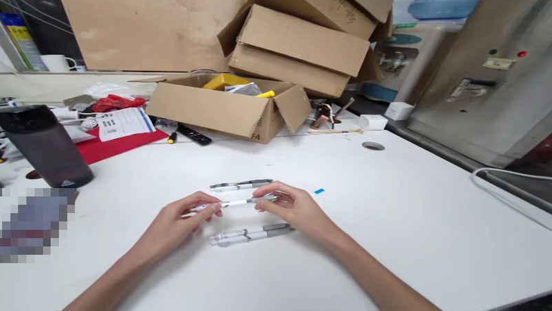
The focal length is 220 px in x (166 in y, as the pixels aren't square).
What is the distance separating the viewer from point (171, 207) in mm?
330

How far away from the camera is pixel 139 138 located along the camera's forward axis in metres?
0.641

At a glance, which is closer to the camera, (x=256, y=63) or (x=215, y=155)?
(x=215, y=155)

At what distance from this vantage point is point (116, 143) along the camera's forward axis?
0.610m

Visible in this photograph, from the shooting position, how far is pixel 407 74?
91.5 centimetres

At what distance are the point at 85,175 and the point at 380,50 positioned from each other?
1218 millimetres

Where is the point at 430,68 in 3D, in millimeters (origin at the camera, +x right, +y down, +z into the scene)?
(594, -444, 836)

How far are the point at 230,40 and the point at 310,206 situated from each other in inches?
31.04

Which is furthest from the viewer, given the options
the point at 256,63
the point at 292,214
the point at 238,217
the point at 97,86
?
the point at 97,86

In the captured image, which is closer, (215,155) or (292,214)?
(292,214)

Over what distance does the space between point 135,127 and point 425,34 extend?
1.145 meters

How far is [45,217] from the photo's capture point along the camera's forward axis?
1.269 ft

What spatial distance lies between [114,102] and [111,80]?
30.1cm

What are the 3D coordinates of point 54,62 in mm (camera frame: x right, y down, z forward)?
(-984, -544, 853)

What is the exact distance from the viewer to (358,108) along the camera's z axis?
3.529 ft

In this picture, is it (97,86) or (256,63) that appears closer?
(256,63)

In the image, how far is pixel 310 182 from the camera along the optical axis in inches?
20.93

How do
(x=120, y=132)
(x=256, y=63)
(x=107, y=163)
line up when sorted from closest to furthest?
(x=107, y=163) → (x=120, y=132) → (x=256, y=63)

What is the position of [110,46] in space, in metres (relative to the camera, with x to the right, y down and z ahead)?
(-0.727, -0.631, 0.851)

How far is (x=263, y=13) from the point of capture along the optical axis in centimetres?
66.3

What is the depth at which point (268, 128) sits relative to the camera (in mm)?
646

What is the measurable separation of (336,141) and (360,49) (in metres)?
0.448

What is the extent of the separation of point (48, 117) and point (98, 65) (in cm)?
81.7
